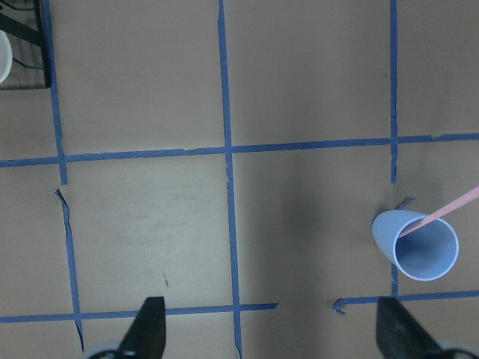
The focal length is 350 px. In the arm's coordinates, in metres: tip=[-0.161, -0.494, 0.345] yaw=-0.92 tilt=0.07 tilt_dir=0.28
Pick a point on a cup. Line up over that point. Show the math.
Cup: at (419, 247)
Where the gripper would land: (246, 207)
Error right in the picture: about 0.237 m
Error up in the picture: about -0.055 m
Picture right, in the arm's axes = (cos(yaw), sin(yaw)) = (cos(-0.92), sin(-0.92)) = (0.606, -0.796)
Picture up, in the arm's axes = (-sin(yaw), cos(yaw)) = (0.796, 0.606)
Move = error right * picture right + error up * picture up = 0.237 * (0.606, -0.796) + (-0.055) * (0.796, 0.606) = (0.100, -0.222) m
Goal = tip + move = (-0.161, -0.494) + (0.100, -0.222) = (-0.061, -0.716) m
Length of the move = sqrt(0.100^2 + (-0.222)^2) = 0.243 m
Lined up before moving (within 0.02 m)? 0.243 >= 0.02, so no
